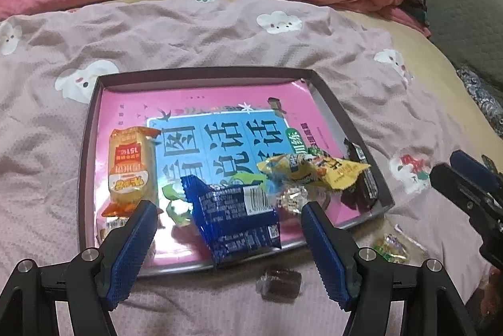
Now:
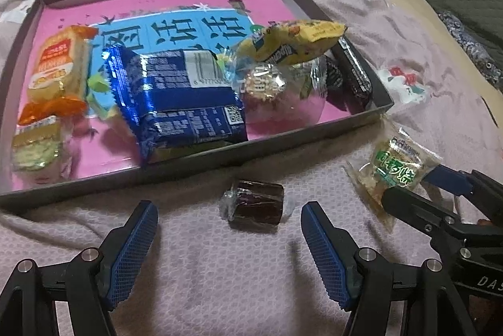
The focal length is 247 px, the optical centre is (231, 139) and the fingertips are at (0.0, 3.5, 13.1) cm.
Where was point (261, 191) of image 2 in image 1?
[286, 278]
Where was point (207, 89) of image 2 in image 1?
[257, 215]
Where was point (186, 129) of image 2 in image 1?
[244, 246]
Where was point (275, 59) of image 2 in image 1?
[305, 181]
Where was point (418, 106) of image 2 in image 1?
[418, 196]
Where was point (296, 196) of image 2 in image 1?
[309, 278]
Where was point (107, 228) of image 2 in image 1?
[179, 299]
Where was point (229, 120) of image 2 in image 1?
[270, 235]
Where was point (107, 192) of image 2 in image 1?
[180, 275]
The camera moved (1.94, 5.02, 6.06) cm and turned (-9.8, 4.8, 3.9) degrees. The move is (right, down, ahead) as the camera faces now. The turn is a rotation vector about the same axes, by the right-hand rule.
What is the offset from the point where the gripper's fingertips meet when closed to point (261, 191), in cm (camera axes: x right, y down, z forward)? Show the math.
Same point in image 1: (286, 278)
Lens distortion: too large to triangulate
Depth ≈ 13.5 cm
Right of the camera = (x - centre x) * depth / focal length = (261 - 231) * 13.5 / 247 = 1.6 cm
Down from the camera = (y - centre y) * depth / focal length = (191 - 139) * 13.5 / 247 = 2.8 cm
Offset = (right, down, depth) - fingertips = (1.6, 2.8, 13.5) - (0.0, 3.5, 13.1) = (1.6, -0.7, 0.4) cm
Would the fingertips close on that exact spot? maybe
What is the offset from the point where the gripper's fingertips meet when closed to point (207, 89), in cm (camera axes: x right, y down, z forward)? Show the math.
Same point in image 1: (257, 215)
Lens distortion: small
Corrected for the turn = (257, 215) rotated by (9.8, -4.8, -3.9) degrees = (239, 169)
Shift in y = 169 - 89 = 80 px
Pixels from centre = 169 - 139 = 30 px
Depth = (focal length * move down - pixels from centre * move ahead) / shift = (247 * 5.02 - 30 * 6.06) / 80 = (1239.94 - 181.8) / 80 = 1058.14 / 80 = 13.2 cm
Right of the camera = (x - centre x) * depth / focal length = (207 - 231) * 13.2 / 247 = -1.3 cm
Down from the camera = (y - centre y) * depth / focal length = (89 - 139) * 13.2 / 247 = -2.7 cm
Offset = (right, down, depth) - fingertips = (-1.3, -2.7, 13.2) - (0.0, 3.5, 13.1) = (-1.3, -6.2, 0.1) cm
Would the fingertips close on that exact spot? no
